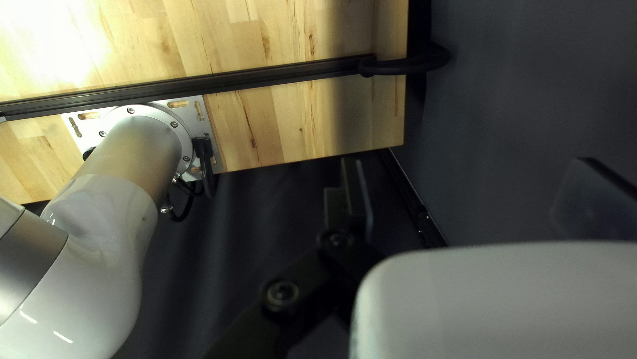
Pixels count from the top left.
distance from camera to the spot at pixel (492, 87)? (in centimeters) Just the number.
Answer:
42.5
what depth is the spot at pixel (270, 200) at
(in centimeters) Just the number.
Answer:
78.3
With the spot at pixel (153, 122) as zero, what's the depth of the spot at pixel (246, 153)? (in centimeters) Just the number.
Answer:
7.8
